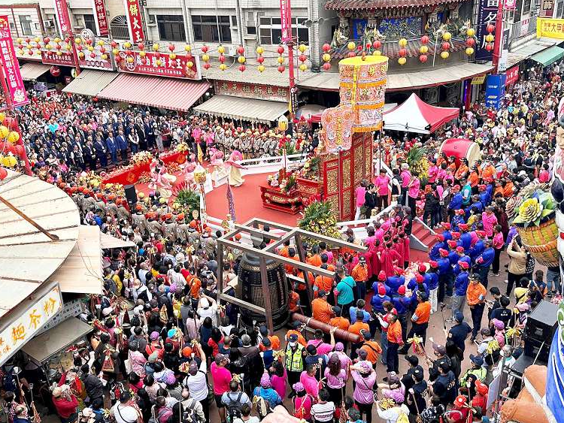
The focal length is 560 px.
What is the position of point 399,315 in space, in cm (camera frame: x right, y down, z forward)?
(216, 192, 1038)

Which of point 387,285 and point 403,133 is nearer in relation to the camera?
point 387,285

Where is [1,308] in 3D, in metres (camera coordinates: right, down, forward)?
(-4.34, 1.50, 8.41)

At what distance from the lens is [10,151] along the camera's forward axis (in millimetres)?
11532

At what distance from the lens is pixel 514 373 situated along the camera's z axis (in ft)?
25.0

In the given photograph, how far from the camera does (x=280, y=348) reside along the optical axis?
1086 cm

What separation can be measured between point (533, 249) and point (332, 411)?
12.3ft

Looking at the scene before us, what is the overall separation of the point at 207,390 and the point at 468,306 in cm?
578

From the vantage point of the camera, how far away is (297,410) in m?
8.20

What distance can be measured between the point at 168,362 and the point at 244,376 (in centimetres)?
132

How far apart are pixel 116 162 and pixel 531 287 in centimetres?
1805

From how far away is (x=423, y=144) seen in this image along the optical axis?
67.6 feet

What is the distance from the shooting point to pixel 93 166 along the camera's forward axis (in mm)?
22912

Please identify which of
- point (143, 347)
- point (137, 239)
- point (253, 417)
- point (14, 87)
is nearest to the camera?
point (253, 417)

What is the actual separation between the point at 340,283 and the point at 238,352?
271 cm

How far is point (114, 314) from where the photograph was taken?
11.3 metres

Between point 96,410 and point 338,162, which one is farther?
point 338,162

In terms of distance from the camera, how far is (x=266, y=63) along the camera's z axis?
2623 cm

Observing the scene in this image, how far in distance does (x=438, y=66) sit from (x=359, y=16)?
13.2 ft

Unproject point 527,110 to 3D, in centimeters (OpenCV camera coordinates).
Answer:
(970, -399, 2263)

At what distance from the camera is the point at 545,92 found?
86.9ft

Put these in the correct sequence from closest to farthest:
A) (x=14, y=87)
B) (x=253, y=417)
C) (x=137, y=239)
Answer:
1. (x=253, y=417)
2. (x=137, y=239)
3. (x=14, y=87)

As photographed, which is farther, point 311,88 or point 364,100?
point 311,88
